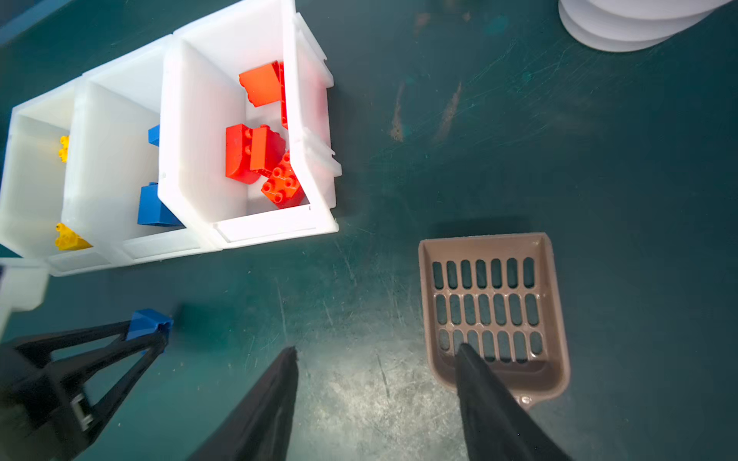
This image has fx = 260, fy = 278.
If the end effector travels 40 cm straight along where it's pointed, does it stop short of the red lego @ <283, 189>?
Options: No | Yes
No
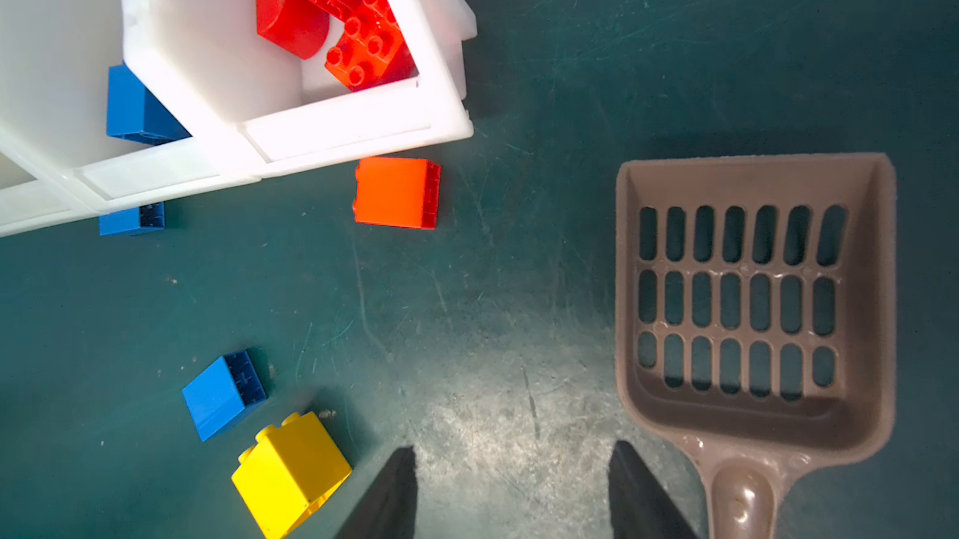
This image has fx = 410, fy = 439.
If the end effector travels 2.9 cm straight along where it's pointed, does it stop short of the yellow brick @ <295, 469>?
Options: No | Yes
Yes
